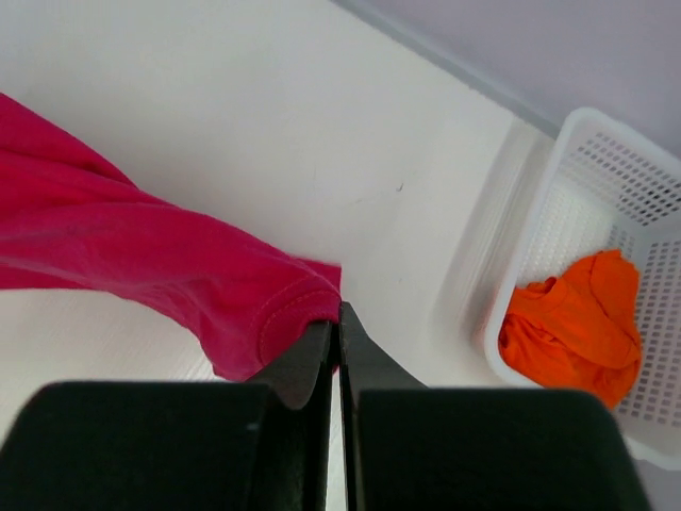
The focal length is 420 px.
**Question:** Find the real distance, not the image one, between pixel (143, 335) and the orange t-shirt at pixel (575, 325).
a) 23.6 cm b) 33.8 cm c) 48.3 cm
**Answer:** c)

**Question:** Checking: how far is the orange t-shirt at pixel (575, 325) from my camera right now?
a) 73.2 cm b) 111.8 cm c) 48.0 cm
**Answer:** c)

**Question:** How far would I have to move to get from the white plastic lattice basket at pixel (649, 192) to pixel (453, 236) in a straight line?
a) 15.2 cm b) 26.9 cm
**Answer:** b)

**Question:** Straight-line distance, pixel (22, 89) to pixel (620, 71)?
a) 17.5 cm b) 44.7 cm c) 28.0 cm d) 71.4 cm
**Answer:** d)

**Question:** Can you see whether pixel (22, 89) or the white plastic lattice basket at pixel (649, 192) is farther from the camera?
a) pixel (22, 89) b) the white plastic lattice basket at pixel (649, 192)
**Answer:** b)

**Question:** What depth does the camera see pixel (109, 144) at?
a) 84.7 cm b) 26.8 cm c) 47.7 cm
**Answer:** c)

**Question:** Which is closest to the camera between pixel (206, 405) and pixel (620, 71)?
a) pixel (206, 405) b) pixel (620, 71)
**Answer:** a)

